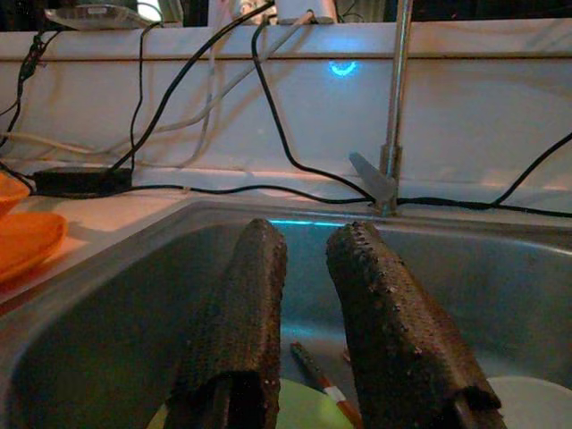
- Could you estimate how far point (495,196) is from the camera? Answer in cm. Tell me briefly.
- The distance between the lens and point (495,196) is 47.2 centimeters.
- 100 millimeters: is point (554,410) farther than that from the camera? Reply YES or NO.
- YES
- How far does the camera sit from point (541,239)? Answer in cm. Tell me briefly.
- The depth of point (541,239) is 38.9 centimeters.
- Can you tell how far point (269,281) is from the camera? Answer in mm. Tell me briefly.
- The camera is separated from point (269,281) by 72 millimeters.
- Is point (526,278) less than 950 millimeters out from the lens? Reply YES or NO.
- YES
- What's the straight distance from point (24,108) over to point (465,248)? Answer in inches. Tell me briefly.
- The distance separating point (24,108) and point (465,248) is roughly 27.2 inches.
